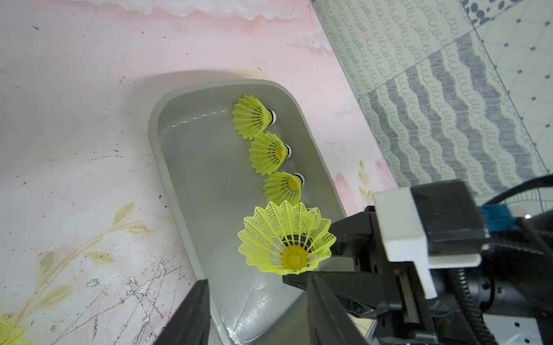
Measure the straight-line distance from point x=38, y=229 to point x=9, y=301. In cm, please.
5.8 cm
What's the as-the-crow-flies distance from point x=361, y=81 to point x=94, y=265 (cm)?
75.0 cm
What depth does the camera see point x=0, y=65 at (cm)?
21.7 cm
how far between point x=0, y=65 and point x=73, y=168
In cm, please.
12.4 cm
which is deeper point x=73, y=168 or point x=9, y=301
point x=73, y=168
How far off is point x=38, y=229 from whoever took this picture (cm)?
21.0 cm
